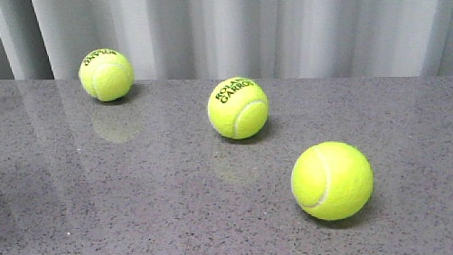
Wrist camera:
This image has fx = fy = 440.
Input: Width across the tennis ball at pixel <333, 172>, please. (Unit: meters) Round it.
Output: 0.06
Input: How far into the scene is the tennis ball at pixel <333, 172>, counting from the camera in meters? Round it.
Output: 0.35
